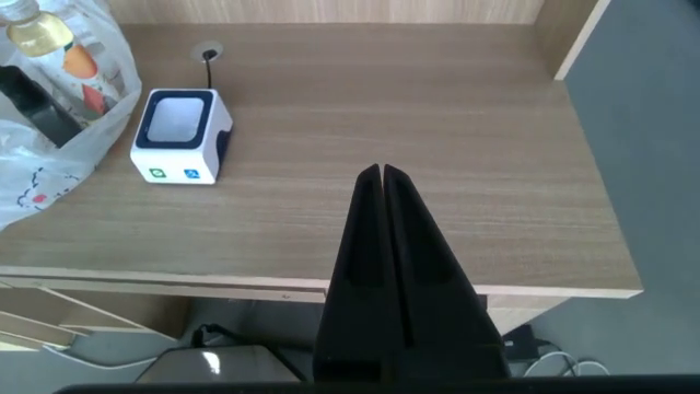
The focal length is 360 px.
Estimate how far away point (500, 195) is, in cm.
46.2
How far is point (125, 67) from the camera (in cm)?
52.7
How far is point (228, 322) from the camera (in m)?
1.071
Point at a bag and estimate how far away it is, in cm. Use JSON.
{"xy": [45, 170], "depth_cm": 41.9}
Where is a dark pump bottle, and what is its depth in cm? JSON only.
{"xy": [33, 100], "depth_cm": 41.5}
